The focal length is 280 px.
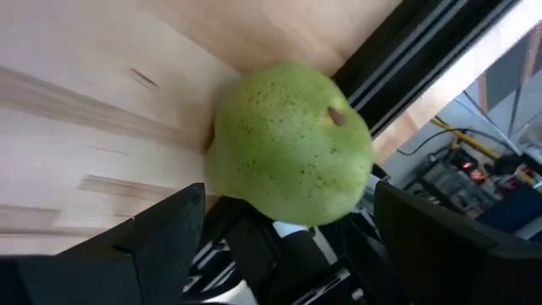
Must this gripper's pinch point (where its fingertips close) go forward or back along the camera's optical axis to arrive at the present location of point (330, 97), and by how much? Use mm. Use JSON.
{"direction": "forward", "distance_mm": 27}

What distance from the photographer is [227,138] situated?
0.138 meters

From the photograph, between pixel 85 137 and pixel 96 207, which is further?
pixel 96 207

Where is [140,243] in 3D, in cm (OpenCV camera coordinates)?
(-2.9, 2.0, 6.2)

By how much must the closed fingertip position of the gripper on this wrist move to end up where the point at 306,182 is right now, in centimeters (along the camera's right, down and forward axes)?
(0.6, -0.5, 1.9)

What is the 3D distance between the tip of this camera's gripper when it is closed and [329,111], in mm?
48

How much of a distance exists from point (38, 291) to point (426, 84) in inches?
8.90

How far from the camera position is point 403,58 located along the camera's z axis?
6.82 inches

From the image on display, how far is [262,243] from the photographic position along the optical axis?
0.190 meters

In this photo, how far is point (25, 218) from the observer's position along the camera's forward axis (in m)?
0.145

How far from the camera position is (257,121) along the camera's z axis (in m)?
0.127

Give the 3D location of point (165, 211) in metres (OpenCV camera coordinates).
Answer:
(-0.030, 0.017, 0.079)

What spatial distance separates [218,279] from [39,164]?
17.3 centimetres

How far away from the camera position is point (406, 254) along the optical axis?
86mm

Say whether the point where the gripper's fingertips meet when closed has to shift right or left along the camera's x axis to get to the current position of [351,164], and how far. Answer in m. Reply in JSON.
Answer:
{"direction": "right", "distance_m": 0.027}

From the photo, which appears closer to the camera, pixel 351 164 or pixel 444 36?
pixel 351 164

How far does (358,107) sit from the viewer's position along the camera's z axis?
0.183 metres

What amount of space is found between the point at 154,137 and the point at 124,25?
0.058 metres

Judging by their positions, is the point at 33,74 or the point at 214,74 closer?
the point at 33,74

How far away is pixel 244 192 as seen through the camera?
0.143 meters

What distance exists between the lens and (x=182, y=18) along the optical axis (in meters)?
0.118

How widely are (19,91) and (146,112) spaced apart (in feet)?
0.156

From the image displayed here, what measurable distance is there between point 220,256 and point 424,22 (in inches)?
8.77

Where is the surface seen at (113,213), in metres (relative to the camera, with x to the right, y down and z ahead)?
(-0.097, 0.038, 0.170)

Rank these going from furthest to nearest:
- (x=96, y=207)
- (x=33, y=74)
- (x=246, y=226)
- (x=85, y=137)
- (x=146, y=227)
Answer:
(x=246, y=226) > (x=96, y=207) > (x=85, y=137) > (x=33, y=74) > (x=146, y=227)

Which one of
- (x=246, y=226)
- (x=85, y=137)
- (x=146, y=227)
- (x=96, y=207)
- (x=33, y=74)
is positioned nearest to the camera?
(x=146, y=227)

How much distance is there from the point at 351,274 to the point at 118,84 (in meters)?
0.160
